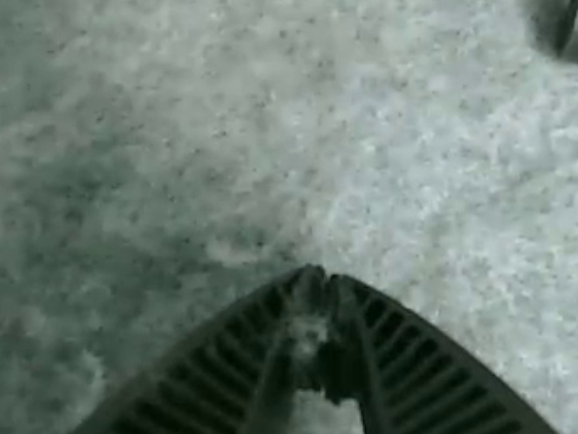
20 centimeters: is the point at 434,397 farther than that from the camera?
Answer:
no
camera to the point at 524,334 distance pls
Give it in cm.
Answer:
approx. 14.3 centimeters
Depth check: which is nearer the camera, the point at 431,385 or the point at 333,78?
Answer:
the point at 431,385
I want to know how far the point at 161,72 is from the camera. Give it in cm.
Answer:
approx. 16.3 centimeters
Find the depth of the point at 563,258. Give it in cm.
Answer:
approx. 14.4 centimeters
What is the direct line distance between the point at 275,219 and the point at 161,72 in cm?
Answer:
approx. 4.0 centimeters
what is distance of the point at 275,219 to the camera
Give it in cm.
Answer:
approx. 15.4 centimeters
